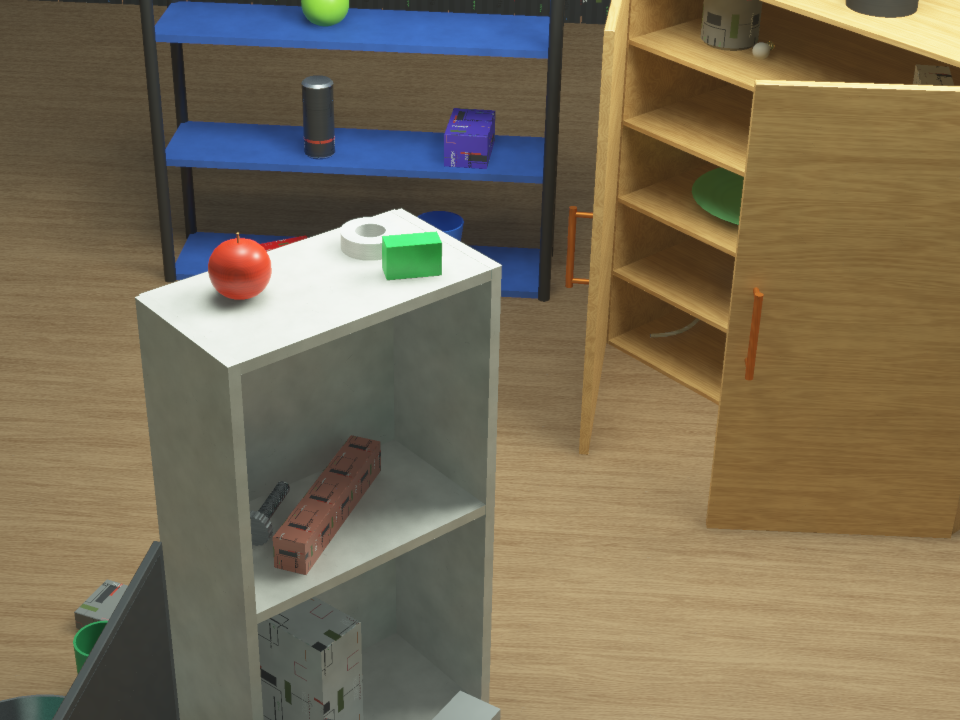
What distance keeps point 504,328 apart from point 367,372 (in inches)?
37.06

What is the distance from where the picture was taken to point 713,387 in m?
2.600

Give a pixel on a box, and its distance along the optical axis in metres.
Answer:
(326,505), 1.730 metres

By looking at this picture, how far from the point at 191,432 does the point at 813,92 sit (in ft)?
2.831

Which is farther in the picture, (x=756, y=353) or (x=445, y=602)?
(x=756, y=353)

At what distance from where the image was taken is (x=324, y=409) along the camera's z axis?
1.820m

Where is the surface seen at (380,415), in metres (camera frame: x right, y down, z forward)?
(-0.115, 0.064, 1.883)

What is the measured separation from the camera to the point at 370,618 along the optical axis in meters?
2.021

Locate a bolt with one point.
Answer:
(266, 513)

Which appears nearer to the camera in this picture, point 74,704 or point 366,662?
point 74,704

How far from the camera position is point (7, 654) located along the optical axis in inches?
80.18

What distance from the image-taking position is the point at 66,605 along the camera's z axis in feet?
6.955

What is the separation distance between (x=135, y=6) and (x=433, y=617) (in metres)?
2.613

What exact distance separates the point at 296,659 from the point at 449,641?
0.730 feet

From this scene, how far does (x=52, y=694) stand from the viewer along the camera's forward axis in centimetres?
197.6

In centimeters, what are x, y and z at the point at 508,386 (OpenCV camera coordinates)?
(4.5, 4.2, 260.4)

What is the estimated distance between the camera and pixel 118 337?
271.4 cm

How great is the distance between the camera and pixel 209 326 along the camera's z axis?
5.068ft

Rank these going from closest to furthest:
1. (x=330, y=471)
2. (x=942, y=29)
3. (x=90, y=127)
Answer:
(x=330, y=471)
(x=942, y=29)
(x=90, y=127)
